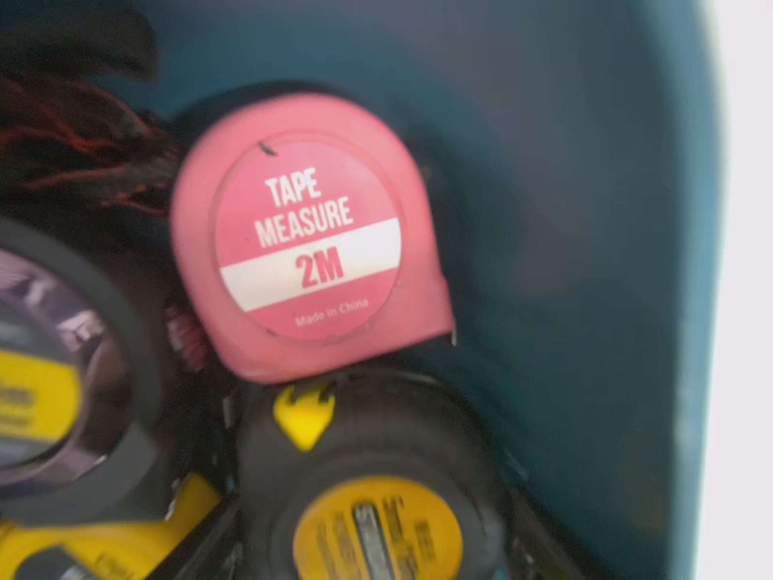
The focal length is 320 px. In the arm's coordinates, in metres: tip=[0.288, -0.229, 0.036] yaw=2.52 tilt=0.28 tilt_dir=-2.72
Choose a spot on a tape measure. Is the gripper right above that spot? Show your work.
Tape measure: pixel (29, 335)
Spot straight below the gripper: (356, 490)
Offset right in the image: about -0.058 m
Offset up in the image: about 0.055 m
Image right, in the arm's axes = (cos(yaw), sin(yaw)) = (cos(2.52), sin(2.52)) = (-0.813, 0.582)
Image up, in the arm's axes = (-sin(yaw), cos(yaw)) = (-0.582, -0.813)
Move = offset right * image right + offset up * image up = -0.058 * (-0.813, 0.582) + 0.055 * (-0.582, -0.813) = (0.015, -0.078) m
Goal = tip + move = (0.288, -0.229) + (0.015, -0.078) = (0.303, -0.307) m
Distance to move = sqrt(0.015^2 + (-0.078)^2) = 0.079 m
Lined up (within 0.02 m)? 0.079 >= 0.02, so no
